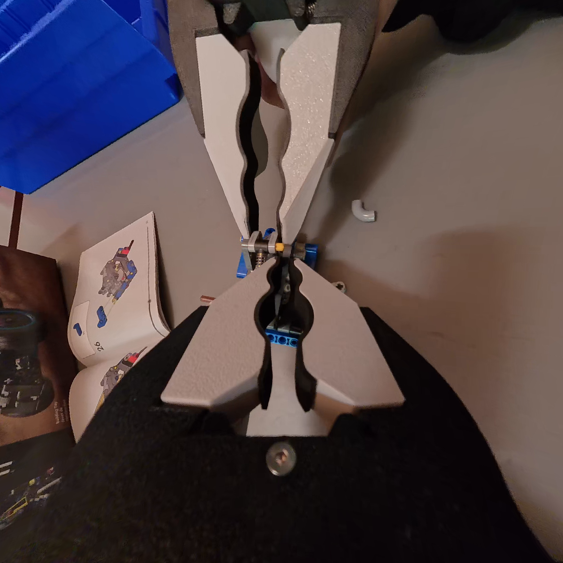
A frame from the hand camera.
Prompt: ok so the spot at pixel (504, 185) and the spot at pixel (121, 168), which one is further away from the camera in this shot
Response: spot at pixel (121, 168)

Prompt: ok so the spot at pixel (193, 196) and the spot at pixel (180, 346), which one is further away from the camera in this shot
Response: spot at pixel (193, 196)

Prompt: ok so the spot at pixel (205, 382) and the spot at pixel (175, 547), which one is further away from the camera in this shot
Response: spot at pixel (205, 382)

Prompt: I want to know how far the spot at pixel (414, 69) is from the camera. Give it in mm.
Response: 199

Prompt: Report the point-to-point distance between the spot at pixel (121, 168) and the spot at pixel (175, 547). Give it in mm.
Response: 356

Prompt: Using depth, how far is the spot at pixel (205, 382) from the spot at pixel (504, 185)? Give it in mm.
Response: 205

